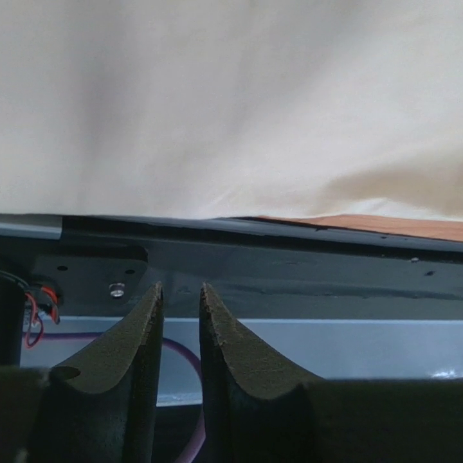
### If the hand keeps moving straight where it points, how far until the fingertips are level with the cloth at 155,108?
5.8cm

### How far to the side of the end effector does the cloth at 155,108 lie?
left: 1.0cm

